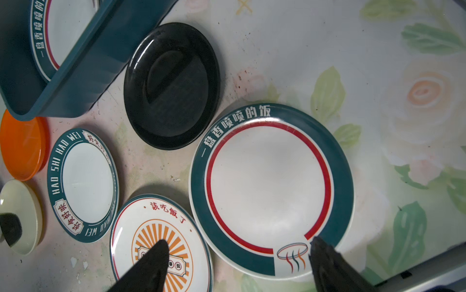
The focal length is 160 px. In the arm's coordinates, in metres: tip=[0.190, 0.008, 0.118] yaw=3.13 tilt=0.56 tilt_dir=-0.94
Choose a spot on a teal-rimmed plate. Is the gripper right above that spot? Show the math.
Teal-rimmed plate: at (269, 187)
Where the gripper would land: (267, 194)
Offset right in the image ≈ 0.002 m
Offset up in the image ≈ 0.009 m
Image right, in the arm's axes = (cos(yaw), sin(yaw)) = (cos(3.13), sin(3.13)) = (-1.000, 0.012)
Image up, in the arm's axes = (-sin(yaw), cos(yaw)) = (-0.012, -1.000)
Move = offset right · image right + offset up · image up = 0.002 · (-1.000, 0.012) + 0.009 · (-0.012, -1.000) = (-0.002, -0.009) m
Goal = tip + move = (0.190, 0.008) + (-0.002, -0.009) = (0.188, -0.001) m
Length of the move = √((-0.002)² + (-0.009)²) = 0.009 m
Lined up (within 0.02 m)? 0.009 < 0.02, so yes
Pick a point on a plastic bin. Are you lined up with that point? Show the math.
Plastic bin: at (101, 63)
Where the gripper would land: (267, 194)
Offset right in the image ≈ -0.220 m
Offset up in the image ≈ 0.161 m
Image right, in the arm's axes = (cos(yaw), sin(yaw)) = (cos(3.13), sin(3.13)) = (-1.000, 0.012)
Image up, in the arm's axes = (-sin(yaw), cos(yaw)) = (-0.012, -1.000)
Move = offset right · image right + offset up · image up = -0.220 · (-1.000, 0.012) + 0.161 · (-0.012, -1.000) = (0.218, -0.164) m
Goal = tip + move = (0.190, 0.008) + (0.218, -0.164) = (0.408, -0.156) m
Length of the move = √(0.218² + (-0.164)²) = 0.273 m
Lined up (within 0.02 m)? 0.273 ≥ 0.02, so no
